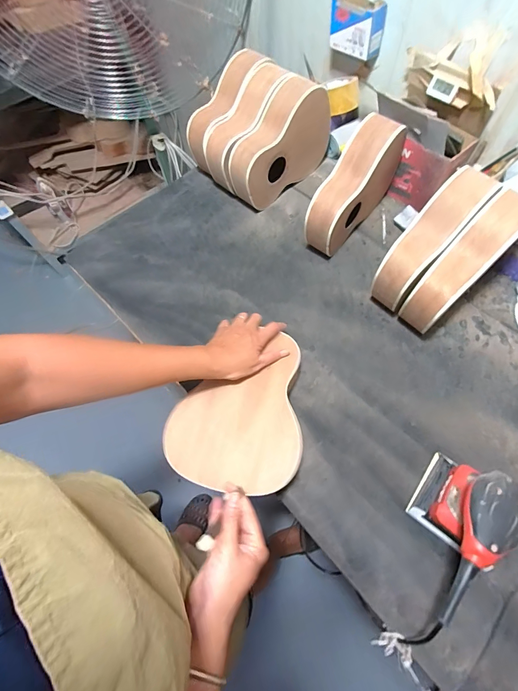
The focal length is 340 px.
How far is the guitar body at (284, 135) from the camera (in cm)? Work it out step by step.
Edges: (325, 90), (240, 199)
Actual span: about 31.1 cm
Span in the image = sqrt((325 - 240)^2 + (199 - 90)^2) = 138 px
Distance = focal length * actual span / span in the image = 340 * 31.1 / 138 = 76.6 cm
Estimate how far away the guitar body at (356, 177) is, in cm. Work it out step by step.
Edges: (396, 122), (313, 250)
Actual span: about 31.2 cm
Span in the image = sqrt((396 - 313)^2 + (250 - 122)^2) = 153 px
Distance = focal length * actual span / span in the image = 340 * 31.2 / 153 = 69.3 cm
